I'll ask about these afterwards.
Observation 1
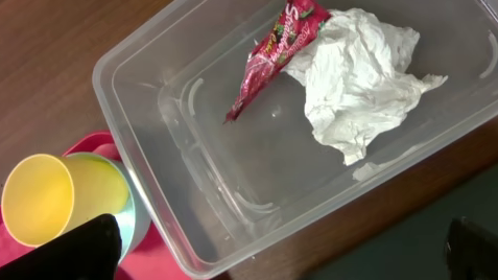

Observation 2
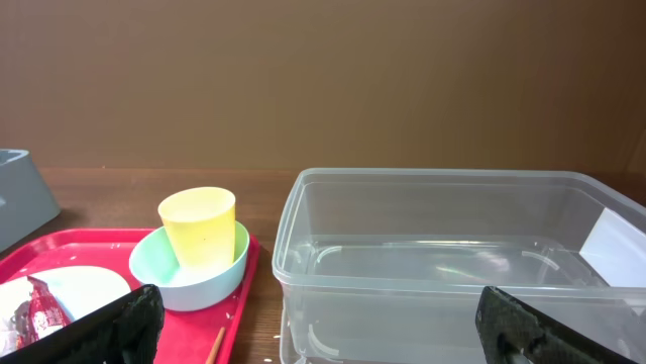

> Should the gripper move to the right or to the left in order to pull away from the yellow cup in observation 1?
right
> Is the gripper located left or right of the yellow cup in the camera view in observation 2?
right
